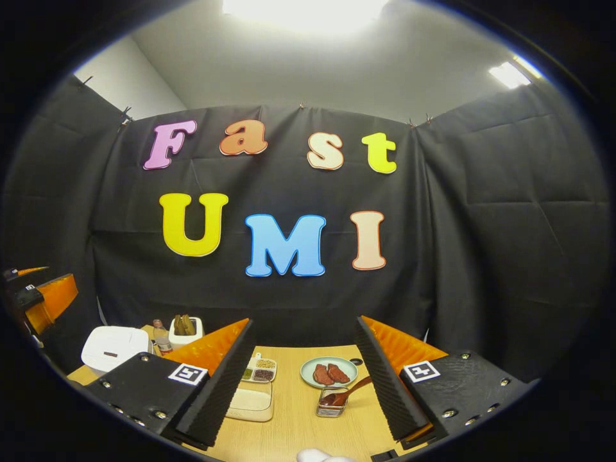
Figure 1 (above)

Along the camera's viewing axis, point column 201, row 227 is 0.80 m out.
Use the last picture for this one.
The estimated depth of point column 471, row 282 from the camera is 0.66 m.
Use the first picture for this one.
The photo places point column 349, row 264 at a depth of 0.90 m.
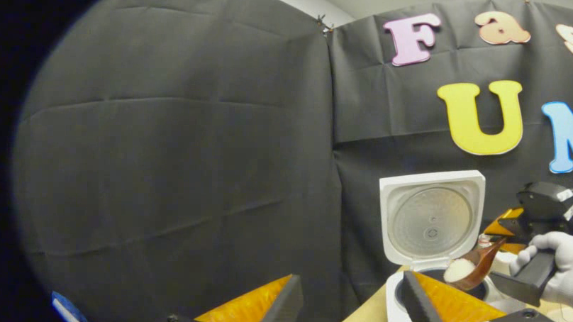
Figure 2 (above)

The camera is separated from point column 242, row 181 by 0.79 m.
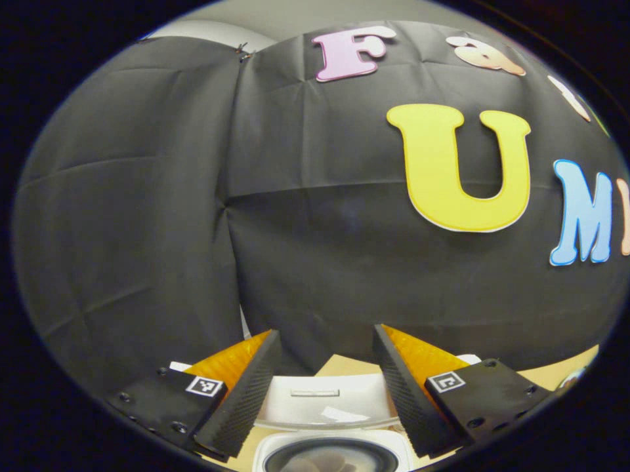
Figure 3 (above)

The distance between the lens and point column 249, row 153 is 0.62 m.
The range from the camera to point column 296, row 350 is 0.68 m.
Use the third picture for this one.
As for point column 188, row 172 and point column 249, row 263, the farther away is point column 249, row 263.
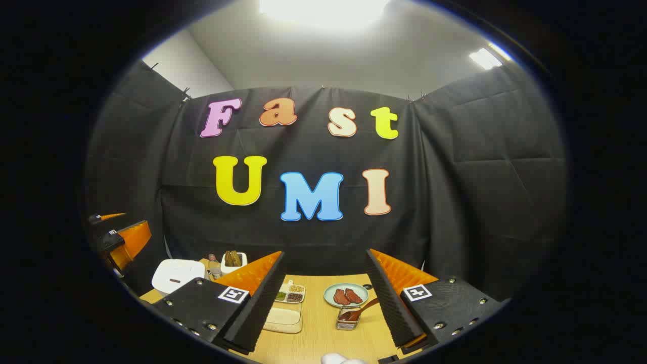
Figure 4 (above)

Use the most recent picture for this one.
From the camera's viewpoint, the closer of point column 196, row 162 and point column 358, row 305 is point column 358, row 305.
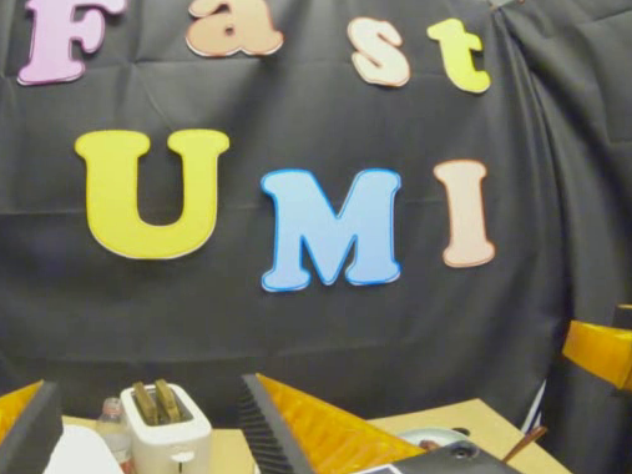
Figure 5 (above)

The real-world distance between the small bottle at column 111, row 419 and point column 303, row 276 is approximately 0.56 m.
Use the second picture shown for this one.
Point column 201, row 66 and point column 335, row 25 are 1.05 m apart.
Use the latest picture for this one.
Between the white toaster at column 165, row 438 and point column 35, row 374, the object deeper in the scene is point column 35, row 374.
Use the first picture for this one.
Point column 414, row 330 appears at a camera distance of 0.82 m.
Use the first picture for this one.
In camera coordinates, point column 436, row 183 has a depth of 0.93 m.
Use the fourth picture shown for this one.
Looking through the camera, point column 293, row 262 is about 0.82 m away.
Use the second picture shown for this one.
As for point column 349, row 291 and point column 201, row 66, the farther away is point column 349, row 291.
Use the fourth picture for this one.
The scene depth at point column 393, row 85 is 1.82 m.
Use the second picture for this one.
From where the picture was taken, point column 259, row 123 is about 0.86 m away.
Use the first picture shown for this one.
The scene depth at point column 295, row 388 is 0.47 m.
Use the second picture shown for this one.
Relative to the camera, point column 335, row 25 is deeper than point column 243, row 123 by 0.45 m.
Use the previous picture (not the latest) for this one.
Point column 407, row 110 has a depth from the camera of 1.05 m.
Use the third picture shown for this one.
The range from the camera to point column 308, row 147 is 0.53 m.
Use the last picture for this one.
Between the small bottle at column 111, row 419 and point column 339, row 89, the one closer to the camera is the small bottle at column 111, row 419.
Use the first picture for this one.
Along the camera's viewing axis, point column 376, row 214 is 0.95 m out.
